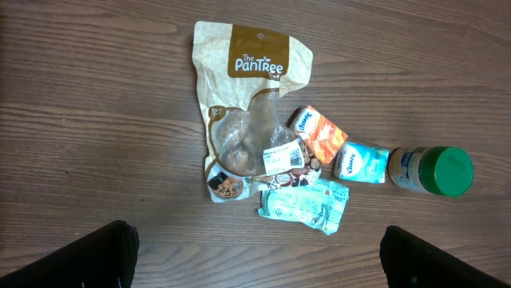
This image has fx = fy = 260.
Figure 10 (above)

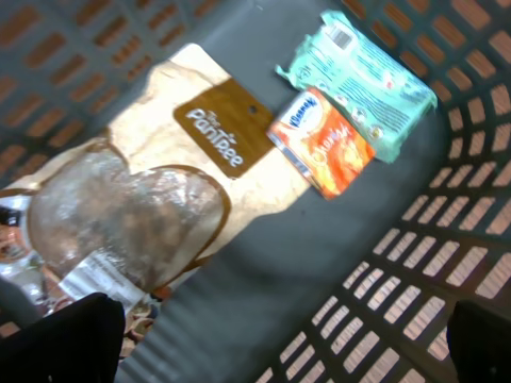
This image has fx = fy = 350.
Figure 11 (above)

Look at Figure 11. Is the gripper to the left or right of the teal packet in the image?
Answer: Left
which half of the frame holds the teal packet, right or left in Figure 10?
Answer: Right
